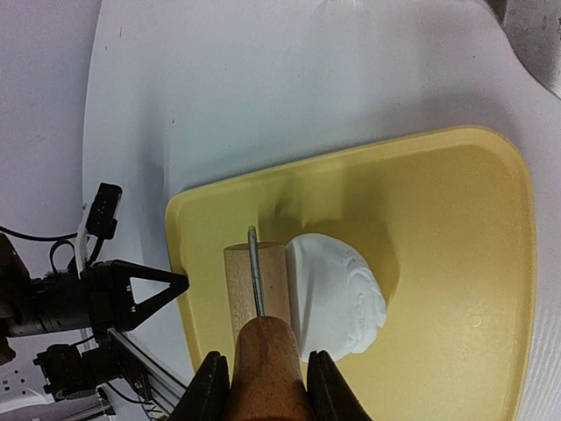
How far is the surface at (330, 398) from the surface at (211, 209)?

about 21.4 centimeters

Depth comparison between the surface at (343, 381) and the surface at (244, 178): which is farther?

the surface at (244, 178)

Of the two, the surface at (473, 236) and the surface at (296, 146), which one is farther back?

the surface at (296, 146)

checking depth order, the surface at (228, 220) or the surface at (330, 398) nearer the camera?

the surface at (330, 398)

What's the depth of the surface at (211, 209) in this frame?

about 26.2 centimeters

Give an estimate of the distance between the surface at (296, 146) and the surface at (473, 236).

about 12.7 centimeters

